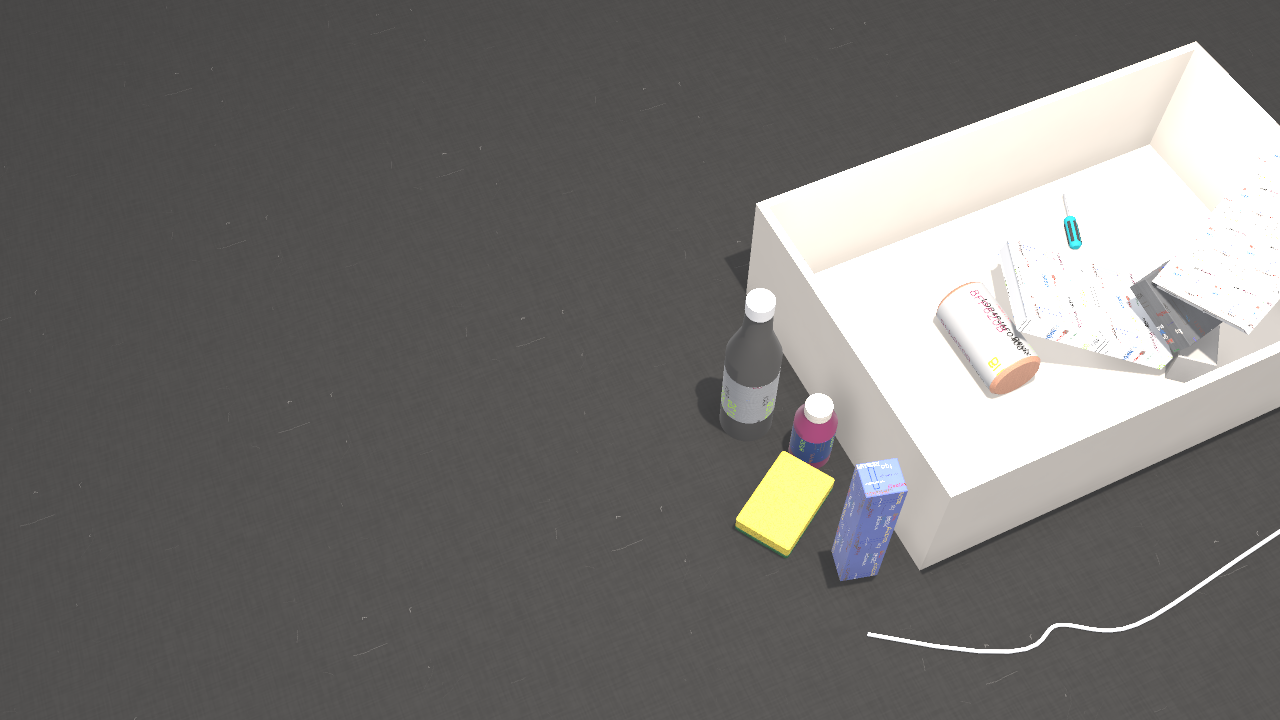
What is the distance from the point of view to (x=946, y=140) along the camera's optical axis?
4.883 ft

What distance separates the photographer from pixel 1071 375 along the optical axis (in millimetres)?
1512

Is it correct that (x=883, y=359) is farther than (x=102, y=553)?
Yes

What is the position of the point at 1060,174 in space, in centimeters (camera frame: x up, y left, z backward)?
(23.7, -53.8, -166.6)

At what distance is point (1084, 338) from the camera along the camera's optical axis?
1.455 meters

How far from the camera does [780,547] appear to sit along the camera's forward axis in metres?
1.377

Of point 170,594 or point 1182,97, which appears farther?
point 1182,97

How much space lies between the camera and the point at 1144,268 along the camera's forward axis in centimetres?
159.6

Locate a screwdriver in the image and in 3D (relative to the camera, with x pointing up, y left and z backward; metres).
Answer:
[1071,229], at (0.162, -0.534, -1.611)

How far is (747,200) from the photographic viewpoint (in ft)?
5.449

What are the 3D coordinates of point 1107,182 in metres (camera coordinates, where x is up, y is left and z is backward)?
(0.228, -0.600, -1.671)

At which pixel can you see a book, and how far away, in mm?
[1234,252], 1389 mm

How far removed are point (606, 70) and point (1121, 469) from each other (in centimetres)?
85.5

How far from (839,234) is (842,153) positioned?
0.201 meters

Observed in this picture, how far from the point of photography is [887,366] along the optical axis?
152.0cm

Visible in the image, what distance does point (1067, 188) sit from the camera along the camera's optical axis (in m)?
1.666

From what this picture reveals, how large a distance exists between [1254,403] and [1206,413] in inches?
3.53

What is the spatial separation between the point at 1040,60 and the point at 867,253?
0.433 meters

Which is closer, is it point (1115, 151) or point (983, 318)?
point (983, 318)
